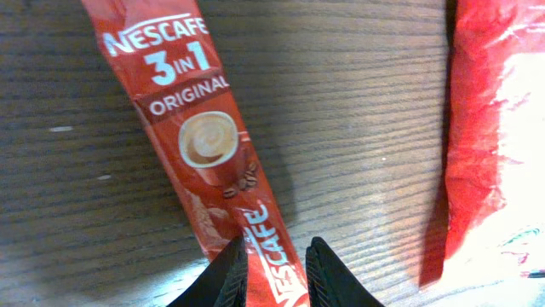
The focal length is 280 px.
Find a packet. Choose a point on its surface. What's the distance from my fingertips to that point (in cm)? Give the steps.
Where the fingertips would meet: at (272, 252), depth: about 9.5 cm
Packet: at (156, 45), depth: about 7.3 cm
Forward = object depth - fingertip depth = 7.3 - 9.5 = -2.2 cm
Right of the fingertips: about -3.1 cm
Down from the fingertips: about -6.2 cm
Straight-line distance = sqrt(forward^2 + right^2 + down^2) = sqrt((-2.2)^2 + (-3.1)^2 + (-6.2)^2) = 7.3 cm
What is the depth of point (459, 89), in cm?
12.1
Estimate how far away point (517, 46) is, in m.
0.106
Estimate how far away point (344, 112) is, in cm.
11.2
